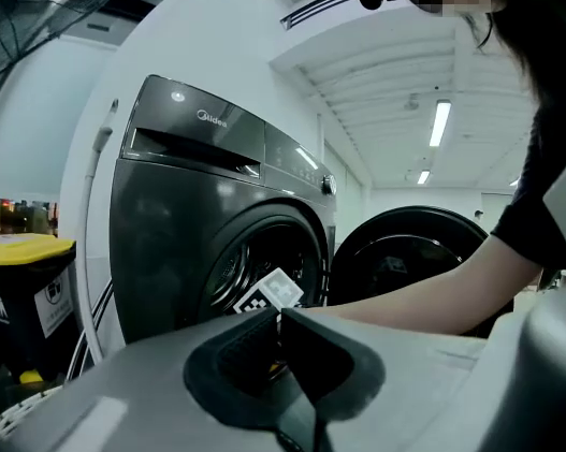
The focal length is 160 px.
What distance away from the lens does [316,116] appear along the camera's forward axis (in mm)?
2133

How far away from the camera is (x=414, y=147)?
2899 mm

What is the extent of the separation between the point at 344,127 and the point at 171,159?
341.3 centimetres

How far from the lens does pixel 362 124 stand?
2550 mm

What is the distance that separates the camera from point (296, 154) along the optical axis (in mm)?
349

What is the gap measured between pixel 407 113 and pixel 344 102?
3.622 feet

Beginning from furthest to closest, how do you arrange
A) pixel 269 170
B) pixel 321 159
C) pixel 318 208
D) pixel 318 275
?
pixel 321 159
pixel 318 275
pixel 318 208
pixel 269 170

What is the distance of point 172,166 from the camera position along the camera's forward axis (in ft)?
0.537

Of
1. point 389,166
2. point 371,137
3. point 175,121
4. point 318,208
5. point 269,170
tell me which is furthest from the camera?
point 389,166

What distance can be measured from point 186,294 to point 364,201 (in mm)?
6057

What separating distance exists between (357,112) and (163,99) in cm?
307.6

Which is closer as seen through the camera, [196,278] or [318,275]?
[196,278]

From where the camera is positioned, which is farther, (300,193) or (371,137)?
(371,137)

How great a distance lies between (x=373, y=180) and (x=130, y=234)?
6702mm

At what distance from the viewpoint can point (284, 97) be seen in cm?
151.3

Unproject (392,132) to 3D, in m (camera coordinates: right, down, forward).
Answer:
(2.165, -1.845, 2.603)

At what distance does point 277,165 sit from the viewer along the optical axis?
0.298m

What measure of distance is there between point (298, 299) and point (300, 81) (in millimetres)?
2402

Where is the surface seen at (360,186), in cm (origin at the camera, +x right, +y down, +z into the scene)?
(263.4, -135.8, 515.9)

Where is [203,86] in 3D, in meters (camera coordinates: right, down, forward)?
(-0.530, -0.955, 0.828)

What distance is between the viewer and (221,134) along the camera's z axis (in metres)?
0.208

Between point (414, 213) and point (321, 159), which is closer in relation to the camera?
point (414, 213)

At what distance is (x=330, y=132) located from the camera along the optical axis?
261.2cm
